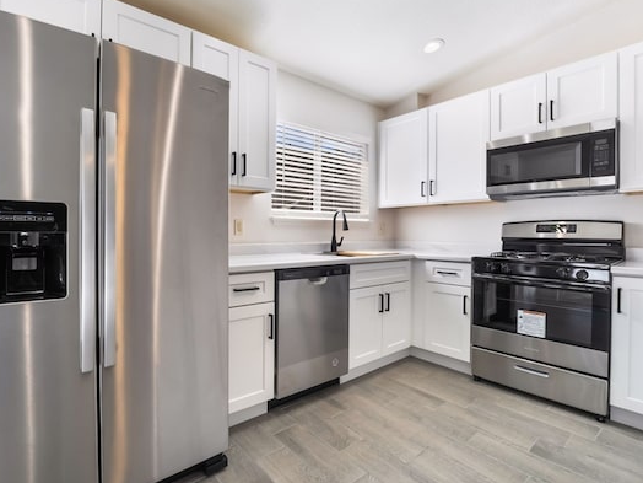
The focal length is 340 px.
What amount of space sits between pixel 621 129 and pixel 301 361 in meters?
2.57

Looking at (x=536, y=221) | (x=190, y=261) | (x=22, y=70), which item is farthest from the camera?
(x=536, y=221)

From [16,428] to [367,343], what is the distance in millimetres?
2128

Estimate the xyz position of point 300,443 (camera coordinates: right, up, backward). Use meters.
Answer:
(-0.12, -1.09, -1.89)

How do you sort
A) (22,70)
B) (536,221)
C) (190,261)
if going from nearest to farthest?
(22,70) → (190,261) → (536,221)

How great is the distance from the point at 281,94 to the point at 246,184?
1088 mm

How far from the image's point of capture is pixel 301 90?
3.05m

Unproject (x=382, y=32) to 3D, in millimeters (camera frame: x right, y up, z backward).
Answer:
(452, 1582, -2611)

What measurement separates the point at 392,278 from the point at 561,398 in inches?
52.2

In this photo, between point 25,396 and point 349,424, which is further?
point 349,424

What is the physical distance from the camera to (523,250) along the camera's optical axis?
2.97 m

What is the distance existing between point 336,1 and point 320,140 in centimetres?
116

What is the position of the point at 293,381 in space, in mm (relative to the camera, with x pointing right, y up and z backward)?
(-184, -894, -2211)

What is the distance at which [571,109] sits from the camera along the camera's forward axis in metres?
2.53

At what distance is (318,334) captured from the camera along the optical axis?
7.66 feet

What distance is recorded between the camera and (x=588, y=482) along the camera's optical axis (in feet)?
5.47

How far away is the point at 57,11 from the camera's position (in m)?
1.53

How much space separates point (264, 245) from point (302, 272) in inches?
26.5

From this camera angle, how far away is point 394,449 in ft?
6.13

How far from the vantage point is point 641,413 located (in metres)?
2.11

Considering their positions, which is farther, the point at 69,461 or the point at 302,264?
the point at 302,264

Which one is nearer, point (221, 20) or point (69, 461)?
point (69, 461)

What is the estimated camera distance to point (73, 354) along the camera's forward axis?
1.20 m
